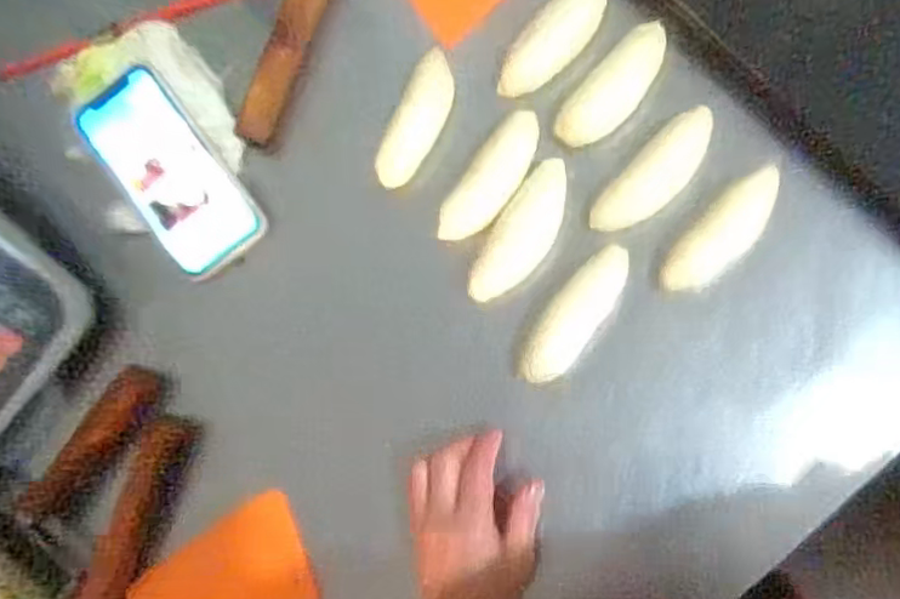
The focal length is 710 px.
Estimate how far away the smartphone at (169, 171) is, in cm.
52.3
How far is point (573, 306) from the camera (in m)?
0.48
